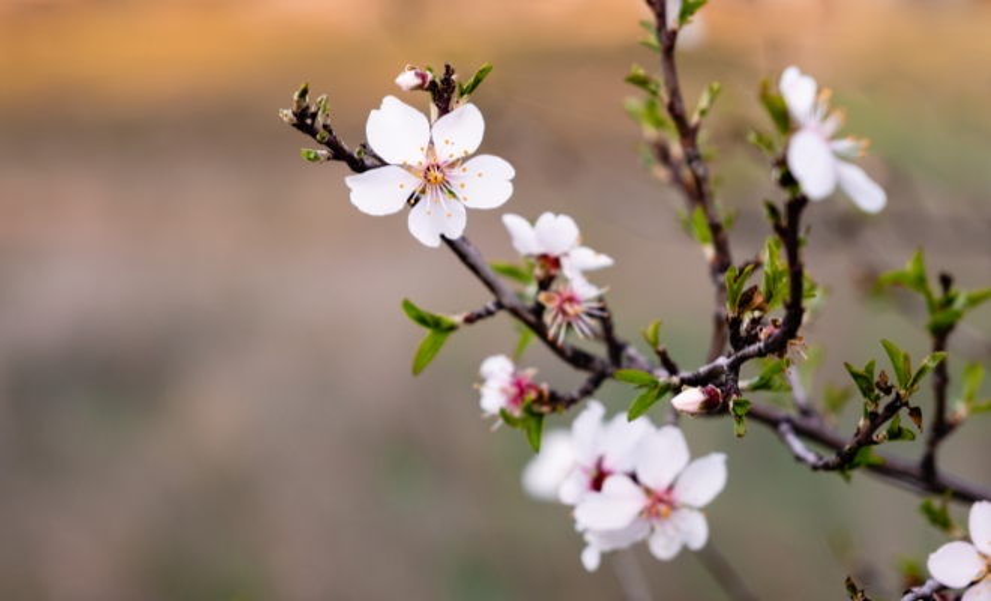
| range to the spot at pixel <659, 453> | 17 centimeters |
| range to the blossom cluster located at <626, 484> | 17 centimeters |
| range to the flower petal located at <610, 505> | 17 centimeters |
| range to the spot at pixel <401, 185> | 15 centimeters |
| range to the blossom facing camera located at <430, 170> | 16 centimeters |
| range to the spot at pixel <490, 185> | 15 centimeters |
